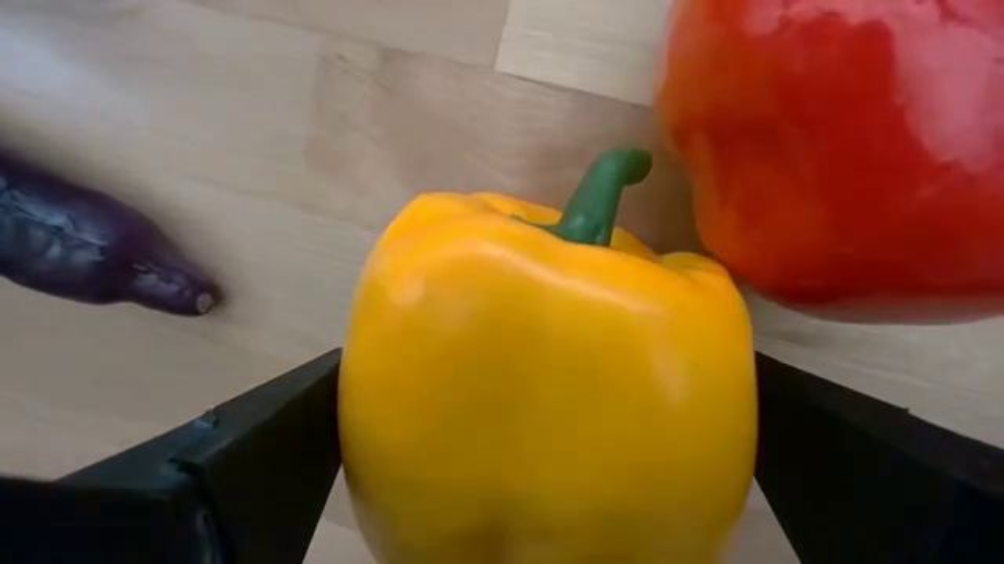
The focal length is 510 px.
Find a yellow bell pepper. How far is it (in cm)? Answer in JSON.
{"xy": [540, 390], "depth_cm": 7.2}
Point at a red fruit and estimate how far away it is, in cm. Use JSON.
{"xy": [830, 141], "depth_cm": 7.1}
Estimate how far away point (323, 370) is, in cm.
9.1
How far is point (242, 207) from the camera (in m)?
0.148
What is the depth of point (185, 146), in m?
0.148
